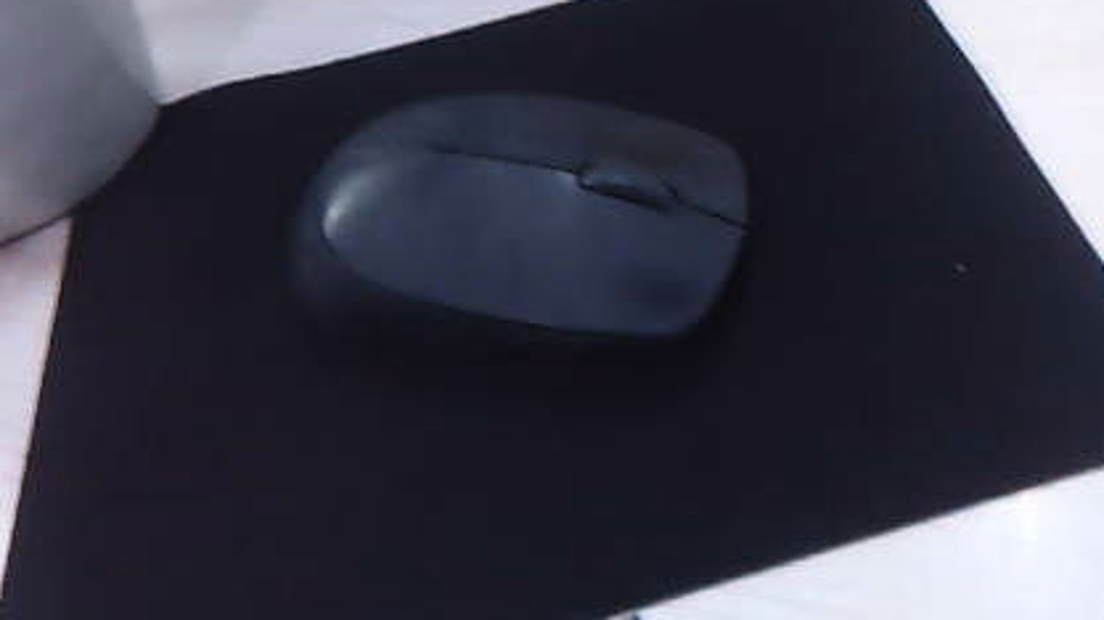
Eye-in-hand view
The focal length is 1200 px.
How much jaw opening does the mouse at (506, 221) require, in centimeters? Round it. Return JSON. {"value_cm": 5}
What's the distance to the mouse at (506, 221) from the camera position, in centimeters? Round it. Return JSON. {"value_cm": 24}
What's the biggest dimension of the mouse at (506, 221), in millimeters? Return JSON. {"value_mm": 93}
